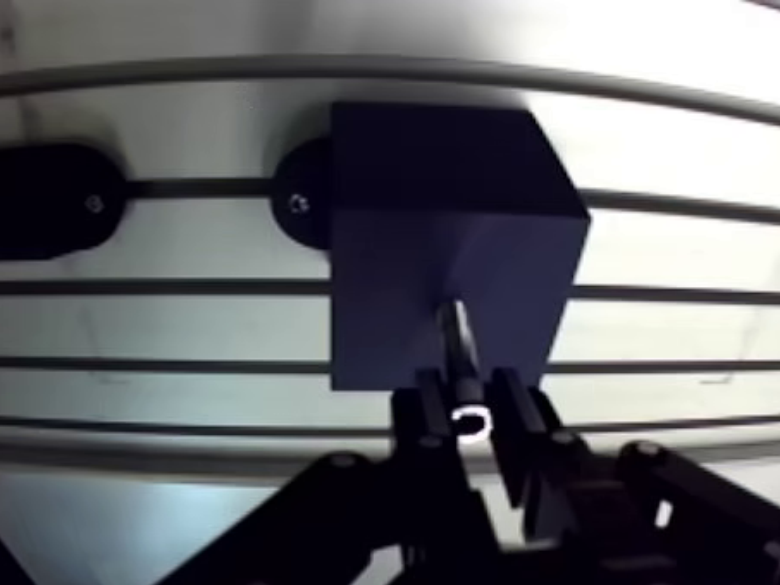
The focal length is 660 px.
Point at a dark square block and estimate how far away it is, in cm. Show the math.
Pixel: (443, 224)
Opposite edges: (328, 246), (584, 246)
Apparent size = 584 - 328 = 256 px
Actual size ≈ 7.5 cm
Depth = focal length × actual size / apparent size = 660 × 7.5 / 256 = 19.3 cm
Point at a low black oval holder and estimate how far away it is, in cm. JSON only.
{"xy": [9, 203], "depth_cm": 23.2}
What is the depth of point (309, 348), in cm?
31.1
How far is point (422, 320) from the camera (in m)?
0.205
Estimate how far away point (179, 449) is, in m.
0.363
